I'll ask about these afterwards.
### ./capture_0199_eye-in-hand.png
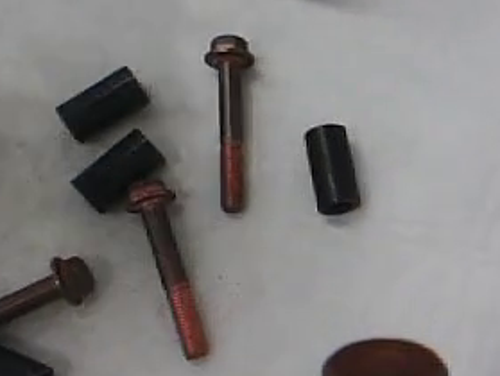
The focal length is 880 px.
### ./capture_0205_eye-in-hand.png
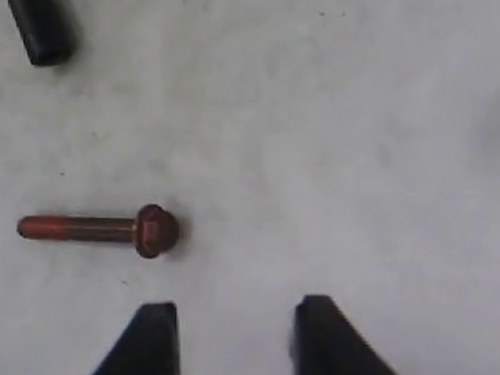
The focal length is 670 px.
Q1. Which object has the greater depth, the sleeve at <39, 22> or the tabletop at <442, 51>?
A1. Looks like the sleeve.

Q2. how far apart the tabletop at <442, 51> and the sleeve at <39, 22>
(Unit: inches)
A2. Close to 6.0 inches.

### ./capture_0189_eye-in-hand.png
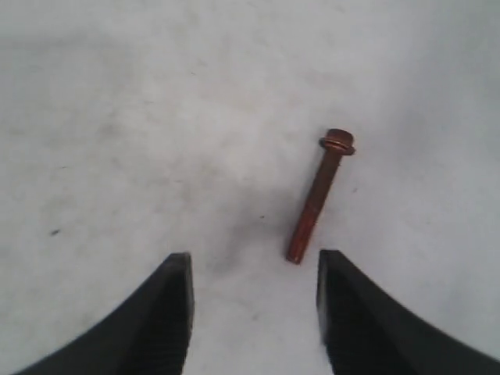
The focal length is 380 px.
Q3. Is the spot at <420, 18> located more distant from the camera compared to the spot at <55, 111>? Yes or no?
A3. yes

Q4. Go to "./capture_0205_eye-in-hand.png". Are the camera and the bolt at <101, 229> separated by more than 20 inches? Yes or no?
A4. no

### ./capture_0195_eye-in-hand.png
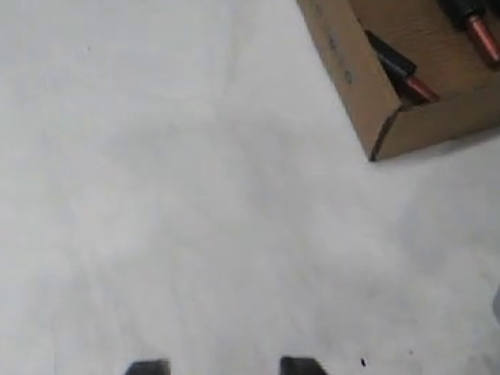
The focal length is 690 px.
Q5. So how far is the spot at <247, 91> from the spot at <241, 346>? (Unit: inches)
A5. Roughly 5.4 inches.

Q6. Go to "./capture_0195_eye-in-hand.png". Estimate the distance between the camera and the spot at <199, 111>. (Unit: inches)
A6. 14.4 inches or so.

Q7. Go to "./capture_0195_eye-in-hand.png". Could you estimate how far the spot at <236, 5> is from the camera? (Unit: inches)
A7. The depth is 15.5 inches.

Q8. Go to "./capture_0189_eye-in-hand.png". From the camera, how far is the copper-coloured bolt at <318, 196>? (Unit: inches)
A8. Depth: 7.3 inches.

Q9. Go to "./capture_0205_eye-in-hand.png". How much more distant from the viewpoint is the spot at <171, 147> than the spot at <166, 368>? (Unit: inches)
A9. About 5.8 inches.

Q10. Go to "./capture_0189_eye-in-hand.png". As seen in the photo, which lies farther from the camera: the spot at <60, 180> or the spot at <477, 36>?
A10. The spot at <477, 36> is the farther one.

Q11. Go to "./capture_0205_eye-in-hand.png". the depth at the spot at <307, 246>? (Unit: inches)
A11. Roughly 9.3 inches from the viewpoint.

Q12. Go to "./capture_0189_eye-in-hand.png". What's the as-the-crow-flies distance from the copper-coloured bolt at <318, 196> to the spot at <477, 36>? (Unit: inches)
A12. About 5.2 inches apart.

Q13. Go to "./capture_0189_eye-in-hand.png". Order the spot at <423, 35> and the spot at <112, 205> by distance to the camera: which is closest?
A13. It looks like the spot at <112, 205> is nearer.

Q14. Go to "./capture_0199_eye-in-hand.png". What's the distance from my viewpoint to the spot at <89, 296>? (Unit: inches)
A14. 14.3 inches, roughly.

